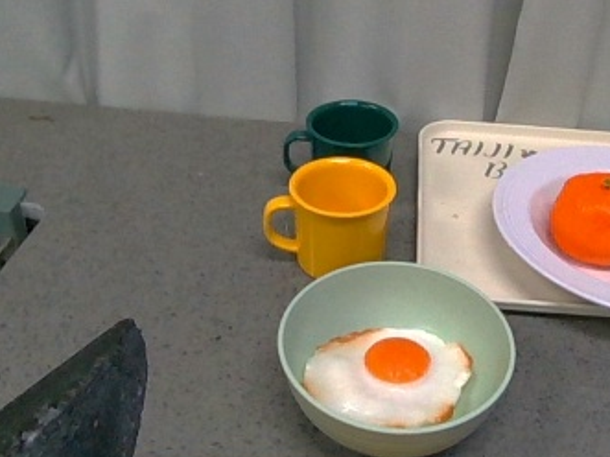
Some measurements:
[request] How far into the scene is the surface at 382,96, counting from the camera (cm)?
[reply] 73.8
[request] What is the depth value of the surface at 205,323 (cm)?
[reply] 51.5
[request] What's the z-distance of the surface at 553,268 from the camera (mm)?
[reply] 524
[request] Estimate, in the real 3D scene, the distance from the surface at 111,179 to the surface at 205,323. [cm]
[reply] 22.0
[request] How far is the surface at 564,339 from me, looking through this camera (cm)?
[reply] 49.8
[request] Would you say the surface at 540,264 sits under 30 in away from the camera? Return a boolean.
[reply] true
